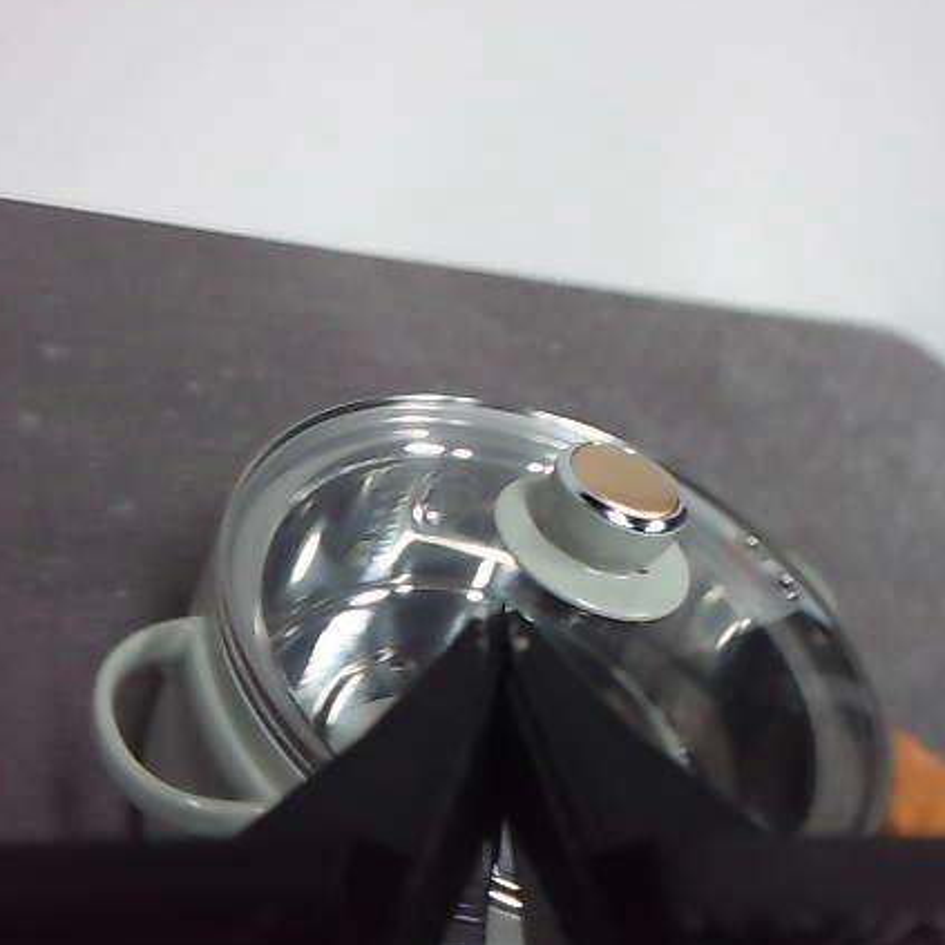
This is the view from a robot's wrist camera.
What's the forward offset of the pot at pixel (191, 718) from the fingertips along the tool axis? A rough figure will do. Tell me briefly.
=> 0.14 m in the pointing direction.
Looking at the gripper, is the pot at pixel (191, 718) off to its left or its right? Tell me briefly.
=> Going by the photo, left.
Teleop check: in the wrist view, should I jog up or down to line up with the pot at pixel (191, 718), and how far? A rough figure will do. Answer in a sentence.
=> Moving 0.11 m down aligns it.
